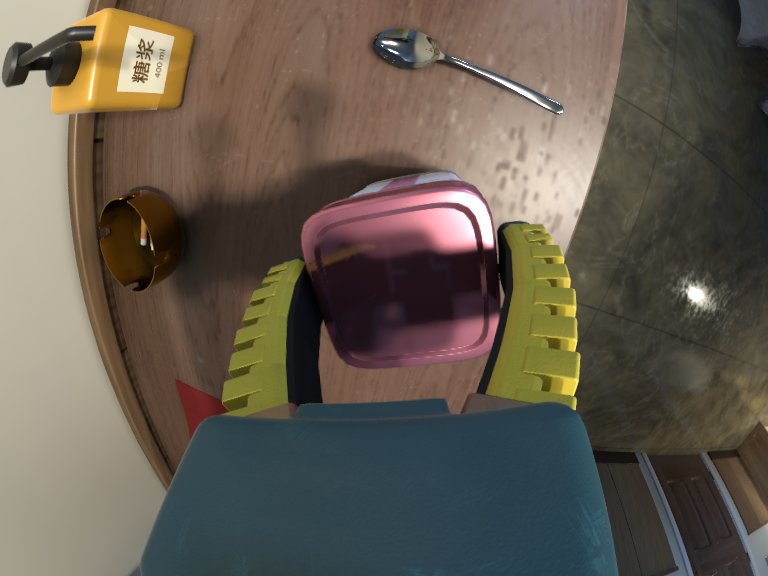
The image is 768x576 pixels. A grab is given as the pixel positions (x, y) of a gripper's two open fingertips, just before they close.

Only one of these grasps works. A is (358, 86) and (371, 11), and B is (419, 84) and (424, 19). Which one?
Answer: B

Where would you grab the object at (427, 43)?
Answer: [[453, 83], [461, 49]]

